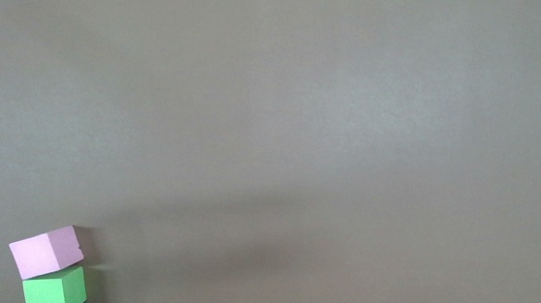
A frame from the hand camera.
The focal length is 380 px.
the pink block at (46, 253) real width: 57 mm
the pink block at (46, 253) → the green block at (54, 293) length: 65 mm
